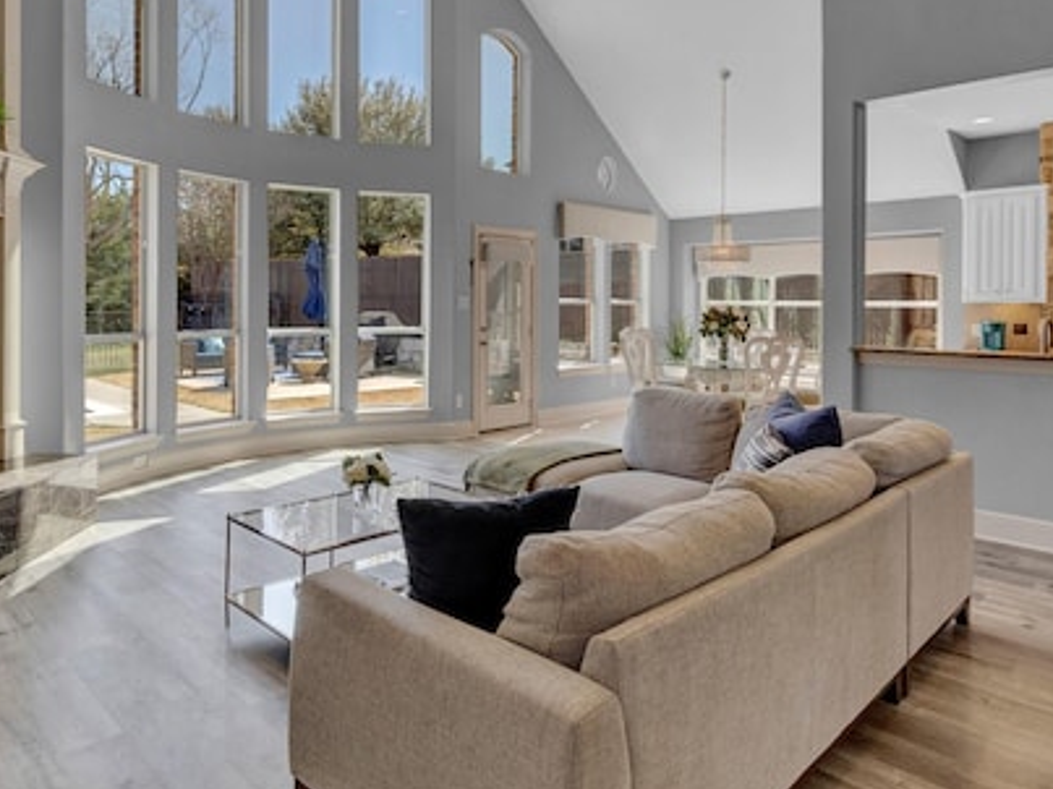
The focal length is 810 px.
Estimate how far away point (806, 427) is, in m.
3.160
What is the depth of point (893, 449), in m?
2.789
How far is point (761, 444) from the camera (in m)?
3.199
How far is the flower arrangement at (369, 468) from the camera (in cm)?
364.3
